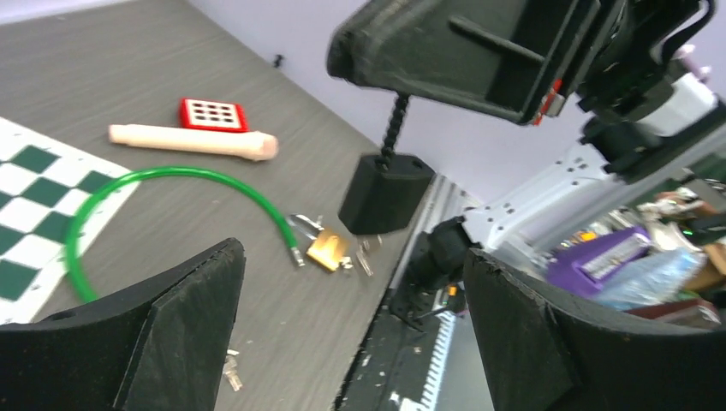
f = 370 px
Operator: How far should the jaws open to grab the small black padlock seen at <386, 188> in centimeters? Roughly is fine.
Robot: Roughly 3 cm.
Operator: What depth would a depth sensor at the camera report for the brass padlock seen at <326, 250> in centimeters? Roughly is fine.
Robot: Roughly 57 cm.
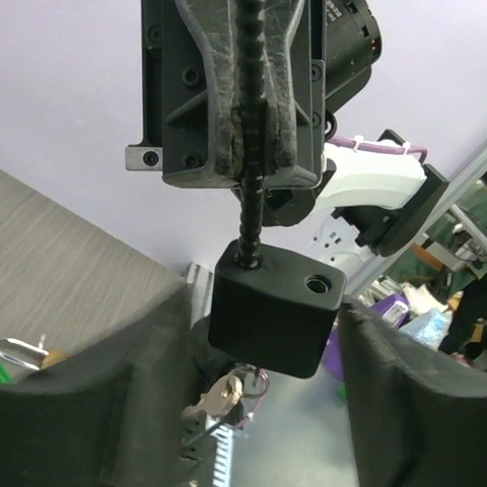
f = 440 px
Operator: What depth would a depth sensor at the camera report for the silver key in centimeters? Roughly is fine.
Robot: Roughly 58 cm.
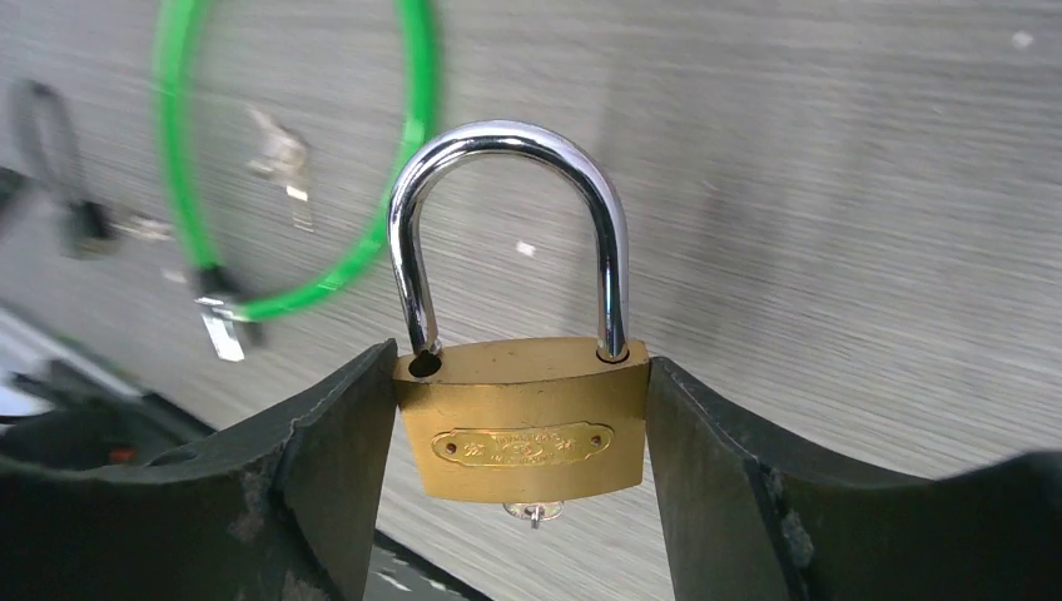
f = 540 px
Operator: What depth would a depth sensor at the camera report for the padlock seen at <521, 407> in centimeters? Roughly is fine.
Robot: Roughly 13 cm.
